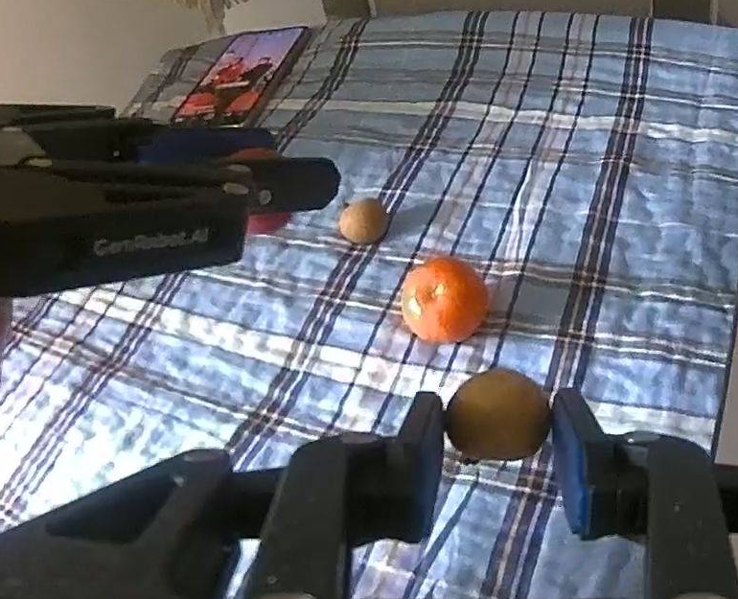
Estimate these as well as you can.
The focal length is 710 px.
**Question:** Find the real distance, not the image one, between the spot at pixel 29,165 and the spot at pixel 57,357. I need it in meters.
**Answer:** 0.225

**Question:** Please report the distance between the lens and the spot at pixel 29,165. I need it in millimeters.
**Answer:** 182

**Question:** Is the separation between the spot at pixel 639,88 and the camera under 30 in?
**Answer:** yep

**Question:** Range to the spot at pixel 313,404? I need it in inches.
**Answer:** 12.7

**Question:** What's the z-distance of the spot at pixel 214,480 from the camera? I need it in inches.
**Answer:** 3.4

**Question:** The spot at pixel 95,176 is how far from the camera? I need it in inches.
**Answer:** 7.1

